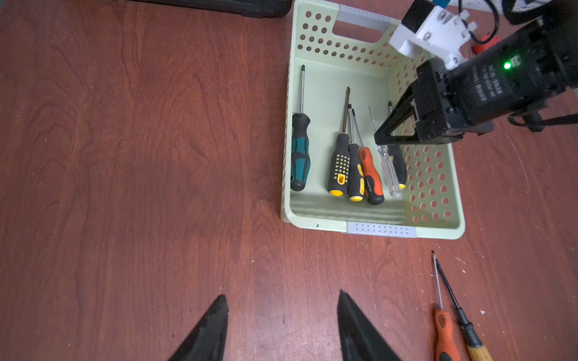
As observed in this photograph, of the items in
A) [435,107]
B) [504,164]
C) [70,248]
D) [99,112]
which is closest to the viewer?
[435,107]

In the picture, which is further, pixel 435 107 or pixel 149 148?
pixel 149 148

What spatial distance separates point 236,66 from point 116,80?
6.77 inches

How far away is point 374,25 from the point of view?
305 millimetres

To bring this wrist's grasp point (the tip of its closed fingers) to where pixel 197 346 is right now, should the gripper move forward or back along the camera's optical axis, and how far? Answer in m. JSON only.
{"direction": "back", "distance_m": 0.030}

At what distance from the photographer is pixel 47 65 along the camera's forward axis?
0.917ft

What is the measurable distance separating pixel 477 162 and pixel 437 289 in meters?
0.229

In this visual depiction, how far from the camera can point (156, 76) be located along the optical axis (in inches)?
11.93

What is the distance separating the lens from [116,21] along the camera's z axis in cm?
31.4

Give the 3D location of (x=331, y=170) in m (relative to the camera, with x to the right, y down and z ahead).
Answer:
(0.066, -0.018, 0.290)

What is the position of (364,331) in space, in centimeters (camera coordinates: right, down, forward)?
(2.7, 4.7, 6.9)

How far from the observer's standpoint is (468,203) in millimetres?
339

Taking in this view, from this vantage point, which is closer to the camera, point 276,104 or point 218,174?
point 218,174

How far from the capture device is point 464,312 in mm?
290

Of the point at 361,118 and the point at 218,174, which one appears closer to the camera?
the point at 218,174

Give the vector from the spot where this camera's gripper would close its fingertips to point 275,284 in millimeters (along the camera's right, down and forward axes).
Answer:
(-12, 68, 164)

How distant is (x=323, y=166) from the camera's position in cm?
30.8

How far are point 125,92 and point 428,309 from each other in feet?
1.686

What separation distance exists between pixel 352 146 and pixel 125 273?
1.094 ft

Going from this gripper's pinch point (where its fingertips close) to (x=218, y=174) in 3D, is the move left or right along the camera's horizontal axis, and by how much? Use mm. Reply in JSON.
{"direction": "left", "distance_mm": 92}

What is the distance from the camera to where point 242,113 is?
311 mm

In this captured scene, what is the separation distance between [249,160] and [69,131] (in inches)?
9.19

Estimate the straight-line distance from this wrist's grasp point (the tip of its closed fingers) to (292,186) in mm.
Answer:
182

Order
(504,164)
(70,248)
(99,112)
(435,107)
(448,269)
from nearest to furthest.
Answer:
(435,107) < (70,248) < (99,112) < (448,269) < (504,164)

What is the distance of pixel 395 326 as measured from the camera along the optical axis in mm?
269

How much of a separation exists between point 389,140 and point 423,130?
60 millimetres

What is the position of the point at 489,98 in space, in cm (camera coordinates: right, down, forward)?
(18.5, -7.3, 18.3)
